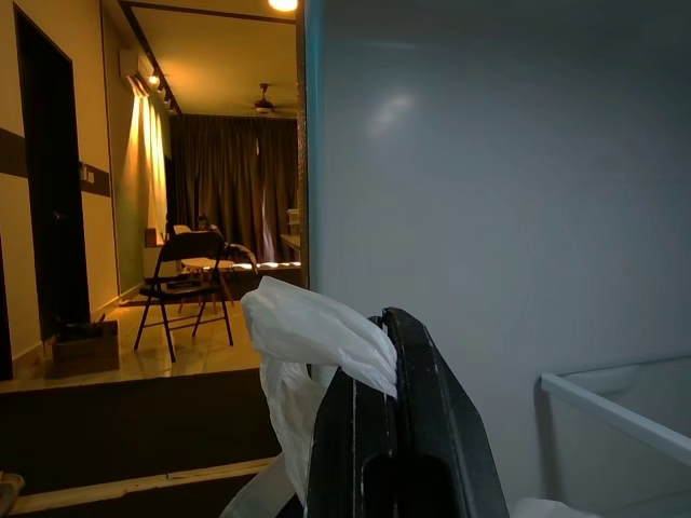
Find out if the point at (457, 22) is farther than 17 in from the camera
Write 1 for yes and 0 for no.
0
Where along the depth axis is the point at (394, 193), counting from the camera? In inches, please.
~8.2 in
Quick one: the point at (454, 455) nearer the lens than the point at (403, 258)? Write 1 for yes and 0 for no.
1
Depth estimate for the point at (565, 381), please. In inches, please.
~8.6 in
